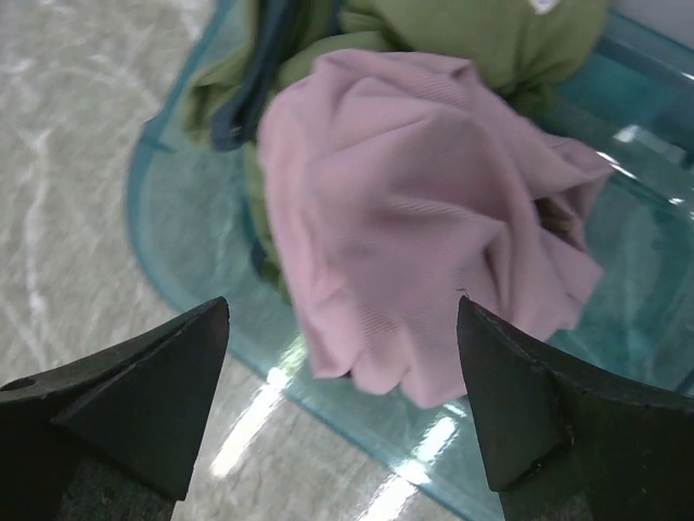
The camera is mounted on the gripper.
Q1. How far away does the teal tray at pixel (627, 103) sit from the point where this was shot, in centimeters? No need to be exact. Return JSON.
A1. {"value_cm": 24}

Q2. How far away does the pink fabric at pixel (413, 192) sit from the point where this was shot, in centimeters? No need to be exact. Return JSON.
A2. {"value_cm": 18}

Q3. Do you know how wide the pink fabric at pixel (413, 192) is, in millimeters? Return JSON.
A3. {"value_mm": 175}

